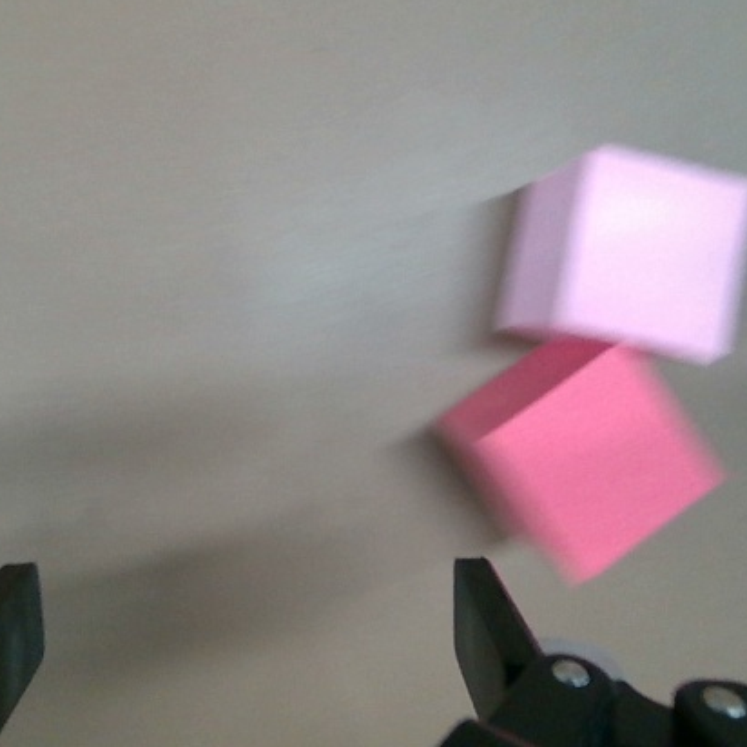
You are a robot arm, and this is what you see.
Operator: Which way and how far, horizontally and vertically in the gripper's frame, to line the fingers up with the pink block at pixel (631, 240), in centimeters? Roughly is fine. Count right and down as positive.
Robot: (13, -8)
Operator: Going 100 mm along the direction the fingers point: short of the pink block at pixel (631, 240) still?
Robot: Nope
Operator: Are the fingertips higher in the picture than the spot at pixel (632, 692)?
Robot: Yep
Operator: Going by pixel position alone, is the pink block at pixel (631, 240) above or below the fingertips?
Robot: Above
